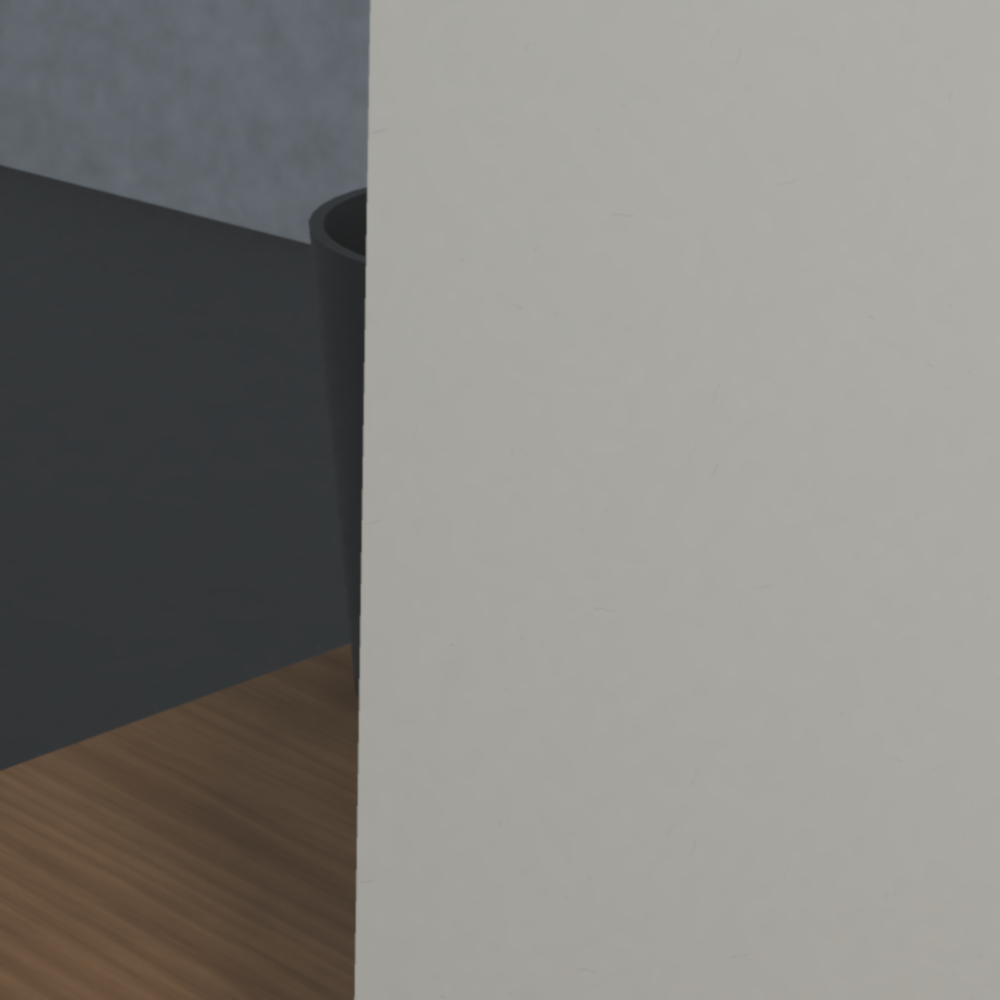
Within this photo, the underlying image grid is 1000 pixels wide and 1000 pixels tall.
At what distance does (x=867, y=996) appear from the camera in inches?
18.47

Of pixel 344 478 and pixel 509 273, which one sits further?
pixel 344 478

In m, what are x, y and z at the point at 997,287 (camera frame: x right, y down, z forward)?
(0.063, -0.027, 0.428)

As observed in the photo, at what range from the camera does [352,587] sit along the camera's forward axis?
721 millimetres

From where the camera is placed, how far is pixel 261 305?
3.993m

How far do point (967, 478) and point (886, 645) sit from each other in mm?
27

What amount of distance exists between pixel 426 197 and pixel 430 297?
0.014 m

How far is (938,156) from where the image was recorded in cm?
42.5

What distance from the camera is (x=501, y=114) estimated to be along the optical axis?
1.455 ft

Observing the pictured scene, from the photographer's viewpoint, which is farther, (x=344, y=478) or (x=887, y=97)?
(x=344, y=478)

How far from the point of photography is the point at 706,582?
1.497ft

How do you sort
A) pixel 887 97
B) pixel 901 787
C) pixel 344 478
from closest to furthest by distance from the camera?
1. pixel 887 97
2. pixel 901 787
3. pixel 344 478

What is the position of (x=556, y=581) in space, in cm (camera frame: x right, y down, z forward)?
(0.8, 1.1, 46.4)

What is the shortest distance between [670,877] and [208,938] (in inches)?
7.13

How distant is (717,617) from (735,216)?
0.056m

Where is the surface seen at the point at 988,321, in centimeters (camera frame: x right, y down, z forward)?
(6.2, -2.3, 43.0)

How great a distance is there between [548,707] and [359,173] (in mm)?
3703

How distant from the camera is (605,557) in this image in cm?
46.0

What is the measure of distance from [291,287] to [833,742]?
11.896 feet

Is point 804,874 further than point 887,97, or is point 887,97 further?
point 804,874

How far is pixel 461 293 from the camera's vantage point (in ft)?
1.490

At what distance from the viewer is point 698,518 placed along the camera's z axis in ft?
1.487

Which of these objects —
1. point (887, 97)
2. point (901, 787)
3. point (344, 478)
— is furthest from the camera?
point (344, 478)
